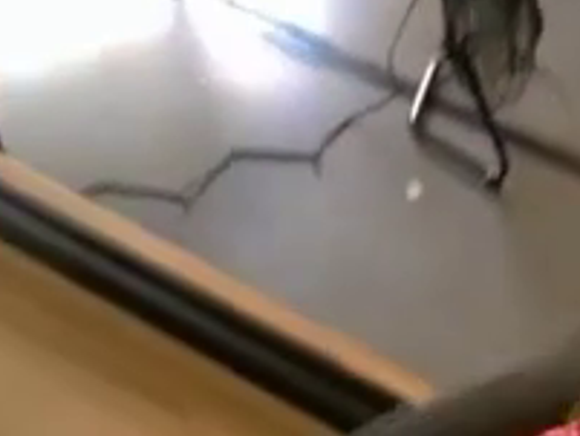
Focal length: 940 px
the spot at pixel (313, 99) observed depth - 2.095m.
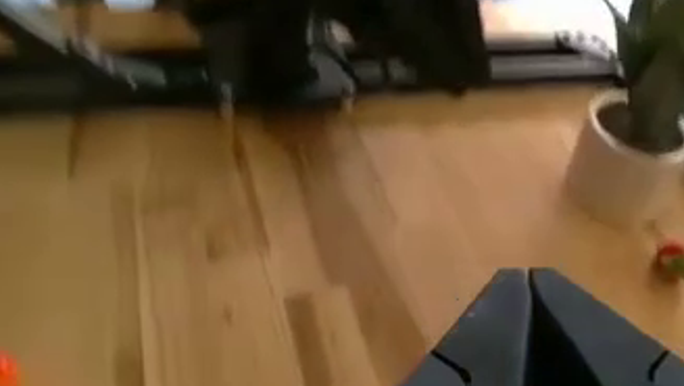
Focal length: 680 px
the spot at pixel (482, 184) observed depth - 0.575m.
